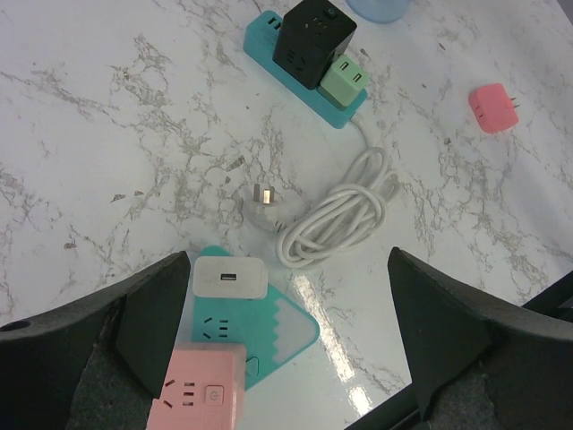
- A box must be placed so both the green adapter seen at [345, 80] and the white USB charger seen at [230, 279] are to its right in the image. Which one should it sit just beside, the green adapter seen at [345, 80] or the white USB charger seen at [230, 279]?
- The white USB charger
- If you subtract the horizontal image position of the pink adapter seen at [201, 390] from that of the black cube adapter seen at [313, 30], measured from the left edge, is the result positive?
- Yes
- Printed on a clear overhead transparency and flipped over, which side of the pink adapter seen at [201, 390] would the black cube adapter seen at [313, 30] show up on, right or left?
- Left
